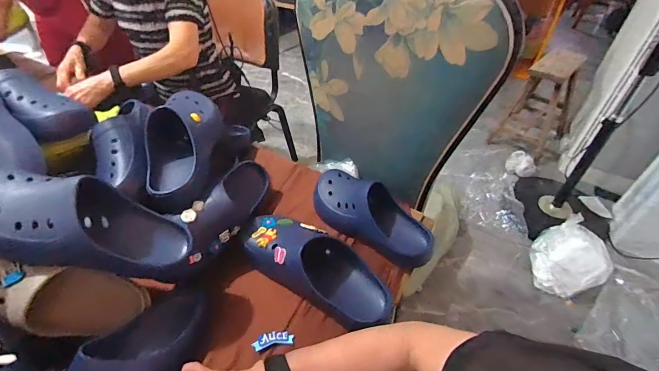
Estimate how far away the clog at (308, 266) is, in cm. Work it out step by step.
Endpoints: (248, 223), (392, 318)
Physical span ≈ 30.9 cm
Apparent span = √((392 − 248)² + (318 − 223)²) = 173 px
Focal length ≈ 340 px
Distance = focal length × physical span / apparent span = 340 × 30.9 / 173 = 60.7 cm
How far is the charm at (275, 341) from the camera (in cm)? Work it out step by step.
Endpoints: (251, 344), (294, 335)
Physical span ≈ 7.0 cm
Apparent span = √((294 − 251)² + (344 − 335)²) = 44 px
Distance = focal length × physical span / apparent span = 340 × 7.0 / 44 = 54.1 cm
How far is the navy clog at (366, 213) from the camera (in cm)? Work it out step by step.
Endpoints: (317, 182), (433, 250)
Physical span ≈ 26.8 cm
Apparent span = √((433 − 317)² + (250 − 182)²) = 134 px
Distance = focal length × physical span / apparent span = 340 × 26.8 / 134 = 68.0 cm
